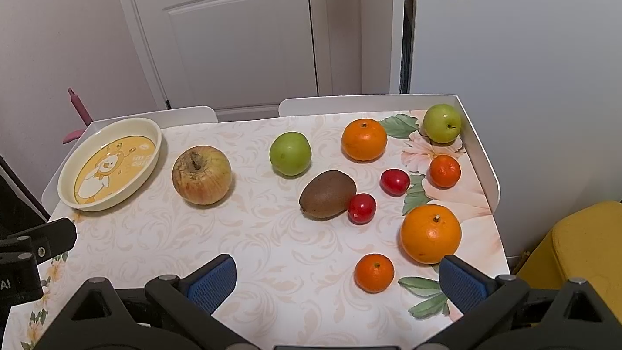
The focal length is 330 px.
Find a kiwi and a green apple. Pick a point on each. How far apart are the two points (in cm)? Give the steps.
Kiwi: pixel (327, 194), depth ≈ 34.7 cm
Green apple: pixel (290, 154), depth ≈ 38.1 cm
Offset in the image plane ≈ 6.4 cm
Depth offset = 38.1 − 34.7 = 3.4 cm
Straight-line distance = √(offset in the image plane² + depth offset²) = √(6.4² + 3.4²) = 7.2 cm
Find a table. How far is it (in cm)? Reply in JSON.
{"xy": [261, 236], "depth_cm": 34.9}
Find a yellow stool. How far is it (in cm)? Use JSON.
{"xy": [592, 262], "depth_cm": 61.2}
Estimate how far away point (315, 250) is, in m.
0.334
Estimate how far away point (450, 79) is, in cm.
52.3
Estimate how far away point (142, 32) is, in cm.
115.7
